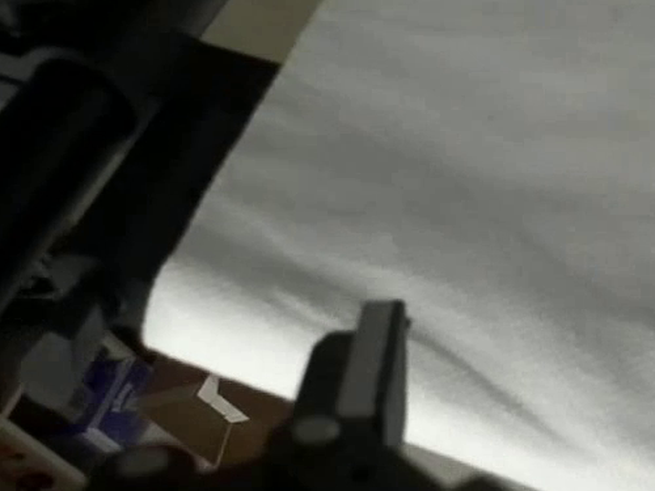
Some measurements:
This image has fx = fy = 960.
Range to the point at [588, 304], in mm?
207 millimeters
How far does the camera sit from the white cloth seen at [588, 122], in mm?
236 millimeters
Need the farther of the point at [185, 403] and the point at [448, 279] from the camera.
the point at [185, 403]
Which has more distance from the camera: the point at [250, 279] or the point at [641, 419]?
the point at [250, 279]
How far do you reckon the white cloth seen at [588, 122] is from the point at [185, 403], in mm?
2138 millimeters
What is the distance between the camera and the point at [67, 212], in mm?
247 millimeters
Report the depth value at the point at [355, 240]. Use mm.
225 millimeters
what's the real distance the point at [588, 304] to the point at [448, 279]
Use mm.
32 millimeters
